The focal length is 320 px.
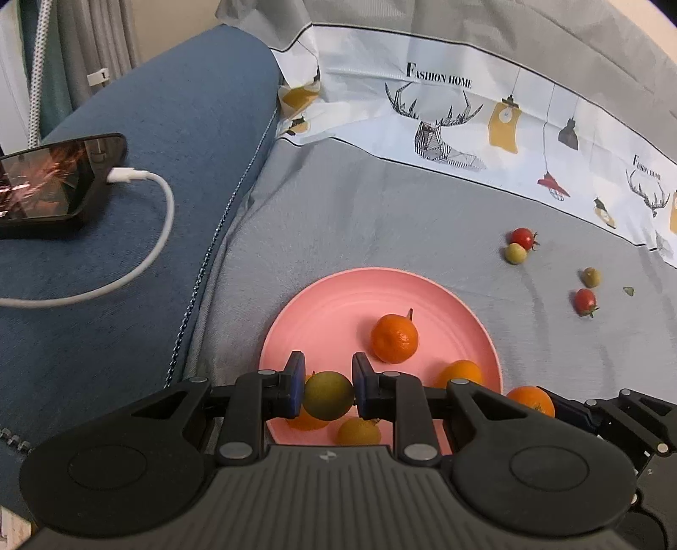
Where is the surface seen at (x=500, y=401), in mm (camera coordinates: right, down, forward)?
(50, 35, 78)

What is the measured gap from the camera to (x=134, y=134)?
181 mm

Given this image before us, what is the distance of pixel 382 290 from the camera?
0.286m

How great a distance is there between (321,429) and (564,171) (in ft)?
2.069

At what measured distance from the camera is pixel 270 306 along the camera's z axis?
26.1 cm

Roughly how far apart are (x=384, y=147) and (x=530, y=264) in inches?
10.73

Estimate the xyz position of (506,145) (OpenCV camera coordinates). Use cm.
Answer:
(32.9, -25.7, 48.3)

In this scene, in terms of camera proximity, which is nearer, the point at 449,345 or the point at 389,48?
the point at 449,345

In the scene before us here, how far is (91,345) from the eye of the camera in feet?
0.407

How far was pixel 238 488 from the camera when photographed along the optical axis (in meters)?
0.048

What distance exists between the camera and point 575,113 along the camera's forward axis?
1.420ft

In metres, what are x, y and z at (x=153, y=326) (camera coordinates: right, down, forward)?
(-0.113, 0.028, 0.177)

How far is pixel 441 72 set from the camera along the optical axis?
0.442m

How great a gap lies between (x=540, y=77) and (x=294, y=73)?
461 millimetres

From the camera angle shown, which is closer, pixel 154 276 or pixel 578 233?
pixel 154 276

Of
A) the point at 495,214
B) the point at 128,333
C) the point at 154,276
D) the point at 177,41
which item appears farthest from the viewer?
the point at 177,41

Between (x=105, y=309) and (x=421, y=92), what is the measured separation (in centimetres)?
56.8

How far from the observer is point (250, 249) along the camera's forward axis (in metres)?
0.289

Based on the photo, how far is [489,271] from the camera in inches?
13.12

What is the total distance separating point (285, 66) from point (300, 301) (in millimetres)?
367

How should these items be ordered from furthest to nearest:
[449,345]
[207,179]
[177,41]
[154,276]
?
1. [177,41]
2. [449,345]
3. [207,179]
4. [154,276]

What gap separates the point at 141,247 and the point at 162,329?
0.200ft

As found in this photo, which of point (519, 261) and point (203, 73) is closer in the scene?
point (203, 73)
